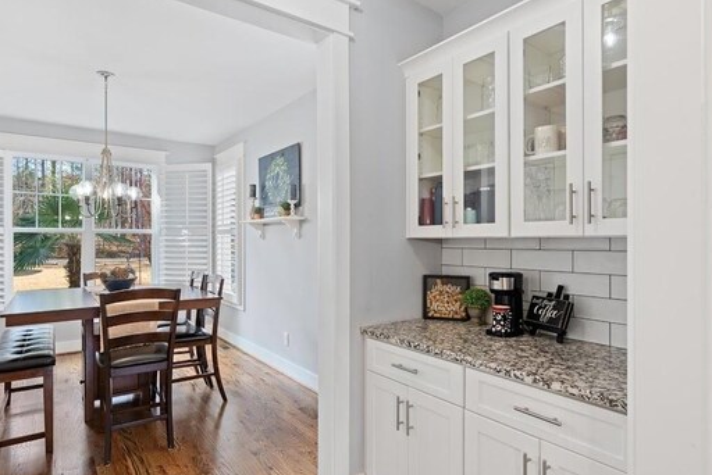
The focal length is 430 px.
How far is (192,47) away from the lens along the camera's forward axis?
2.96 m

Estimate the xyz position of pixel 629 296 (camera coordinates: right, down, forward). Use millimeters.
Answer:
(683, 149, 1096)

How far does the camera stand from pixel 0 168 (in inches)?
177

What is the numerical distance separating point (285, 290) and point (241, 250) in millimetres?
1142

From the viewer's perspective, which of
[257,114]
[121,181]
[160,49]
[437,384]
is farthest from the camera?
[121,181]

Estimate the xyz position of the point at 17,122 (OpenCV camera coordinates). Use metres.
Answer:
(-3.67, -1.24, 4.62)

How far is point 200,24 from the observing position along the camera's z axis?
8.67 ft

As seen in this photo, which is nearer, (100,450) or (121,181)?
(100,450)

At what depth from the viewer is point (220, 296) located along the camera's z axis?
3448 millimetres

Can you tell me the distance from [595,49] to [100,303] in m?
2.71

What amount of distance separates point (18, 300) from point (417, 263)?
2.93 meters

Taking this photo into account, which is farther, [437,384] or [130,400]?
[130,400]

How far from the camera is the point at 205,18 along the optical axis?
2.57m

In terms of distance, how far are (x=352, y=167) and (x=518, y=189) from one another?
763mm

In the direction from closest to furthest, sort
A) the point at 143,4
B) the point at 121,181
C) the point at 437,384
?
the point at 437,384, the point at 143,4, the point at 121,181

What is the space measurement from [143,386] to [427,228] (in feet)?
8.43

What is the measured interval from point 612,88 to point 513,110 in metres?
0.37

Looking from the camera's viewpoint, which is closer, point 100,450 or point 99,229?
point 100,450

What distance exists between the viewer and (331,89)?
206 cm

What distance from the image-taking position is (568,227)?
5.54 feet

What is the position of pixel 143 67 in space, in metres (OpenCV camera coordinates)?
(-1.61, -1.29, 3.26)

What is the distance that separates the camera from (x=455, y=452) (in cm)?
168

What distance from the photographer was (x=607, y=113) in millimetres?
1619
